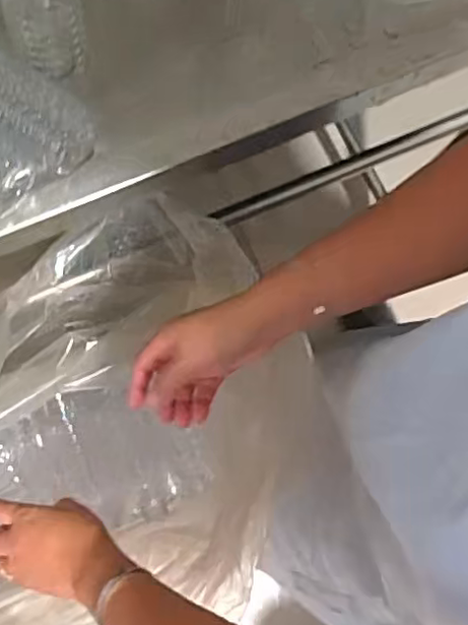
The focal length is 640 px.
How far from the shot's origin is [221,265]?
0.69 m

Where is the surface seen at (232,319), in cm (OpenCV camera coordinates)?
(-0.6, 0.4, 48.2)

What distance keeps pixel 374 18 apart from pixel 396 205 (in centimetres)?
20.3

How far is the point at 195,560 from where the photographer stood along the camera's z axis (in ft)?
1.94

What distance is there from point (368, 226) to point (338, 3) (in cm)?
22.8

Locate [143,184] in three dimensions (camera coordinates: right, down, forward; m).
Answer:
(-0.076, -0.103, 0.502)

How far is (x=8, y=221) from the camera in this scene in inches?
18.64

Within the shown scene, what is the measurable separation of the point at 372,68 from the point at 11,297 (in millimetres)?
394

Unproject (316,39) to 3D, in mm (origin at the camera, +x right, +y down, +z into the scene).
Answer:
(63, -230, 545)

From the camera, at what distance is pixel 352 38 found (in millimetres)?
545

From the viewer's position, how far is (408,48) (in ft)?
1.78

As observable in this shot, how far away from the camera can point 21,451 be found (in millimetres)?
665

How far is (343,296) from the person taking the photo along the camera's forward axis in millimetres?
473

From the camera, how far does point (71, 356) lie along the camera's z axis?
65.8cm

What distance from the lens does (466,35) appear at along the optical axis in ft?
1.82

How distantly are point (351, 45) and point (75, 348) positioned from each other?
38.6 centimetres
